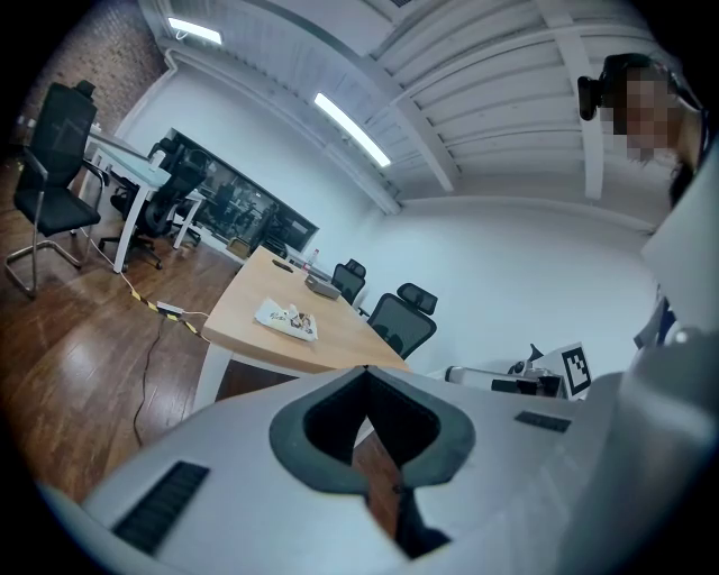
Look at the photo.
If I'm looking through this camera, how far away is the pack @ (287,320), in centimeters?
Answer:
About 40.3 cm from the camera.
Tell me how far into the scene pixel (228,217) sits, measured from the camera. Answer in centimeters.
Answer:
Maybe 252.5 cm.
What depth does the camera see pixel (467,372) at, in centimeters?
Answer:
Around 15.3 cm.
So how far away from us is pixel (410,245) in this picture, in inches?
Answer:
Depth: 93.4 in.
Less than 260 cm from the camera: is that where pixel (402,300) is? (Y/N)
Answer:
Y
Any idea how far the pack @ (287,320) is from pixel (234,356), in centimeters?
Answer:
Around 15.0 cm, point to point.
